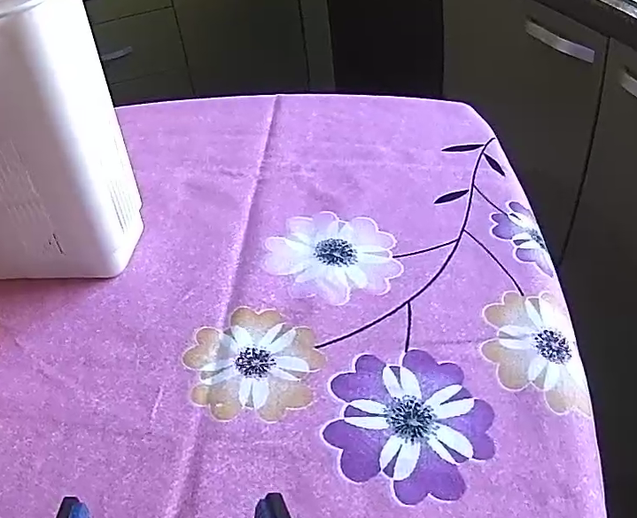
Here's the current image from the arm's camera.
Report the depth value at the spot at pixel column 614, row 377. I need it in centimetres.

67.9 cm.

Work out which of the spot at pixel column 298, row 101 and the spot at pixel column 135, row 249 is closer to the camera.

The spot at pixel column 135, row 249.

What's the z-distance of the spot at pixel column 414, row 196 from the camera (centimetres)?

33.5 cm.

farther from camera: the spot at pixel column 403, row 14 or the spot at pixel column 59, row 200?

The spot at pixel column 403, row 14.

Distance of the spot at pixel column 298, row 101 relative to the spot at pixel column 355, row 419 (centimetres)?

30.8 cm.

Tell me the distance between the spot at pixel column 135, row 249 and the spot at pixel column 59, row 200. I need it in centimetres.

6.5 cm.

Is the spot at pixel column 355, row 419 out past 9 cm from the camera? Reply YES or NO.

YES.

